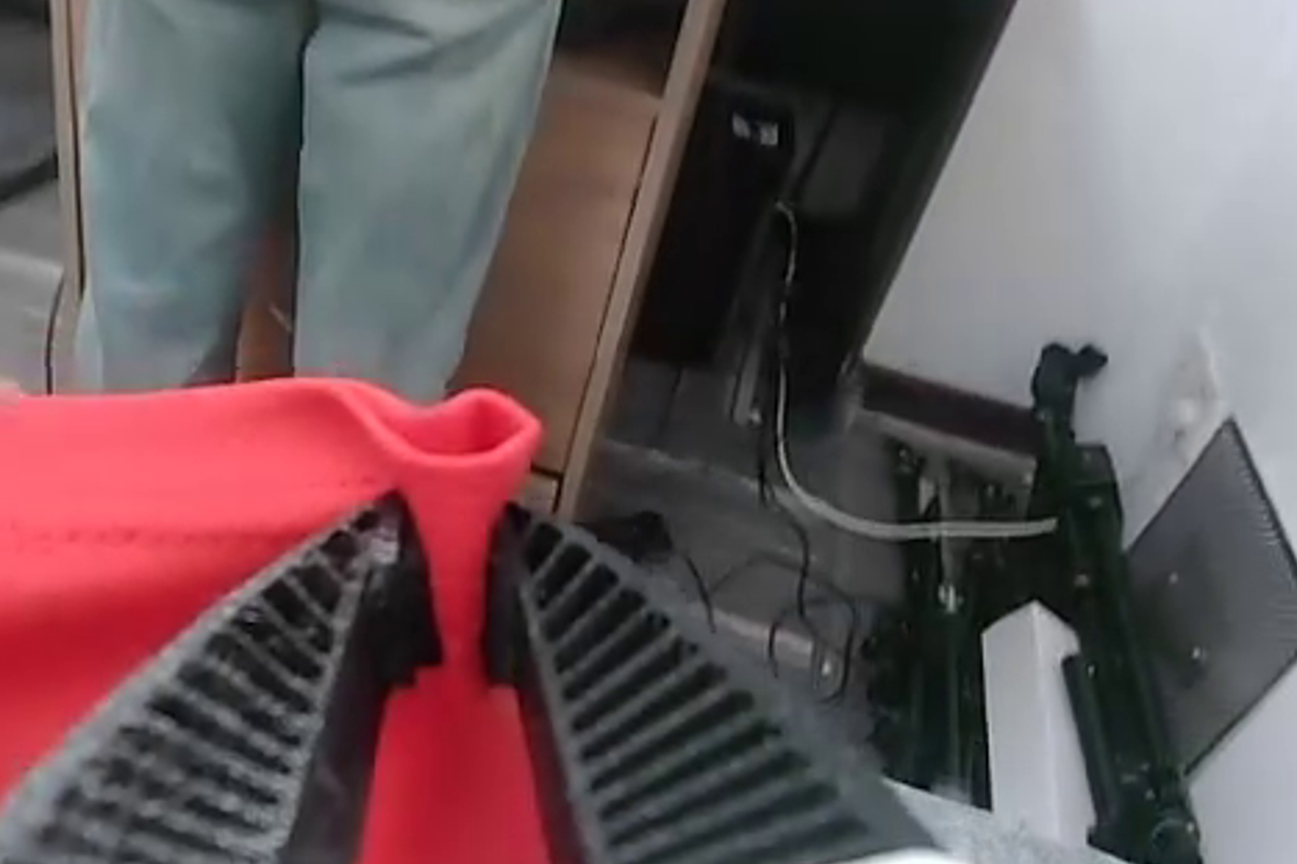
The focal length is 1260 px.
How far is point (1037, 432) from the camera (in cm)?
154.2
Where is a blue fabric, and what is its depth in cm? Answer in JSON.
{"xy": [259, 59], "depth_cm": 84.6}
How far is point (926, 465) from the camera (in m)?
1.60
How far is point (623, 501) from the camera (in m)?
1.49
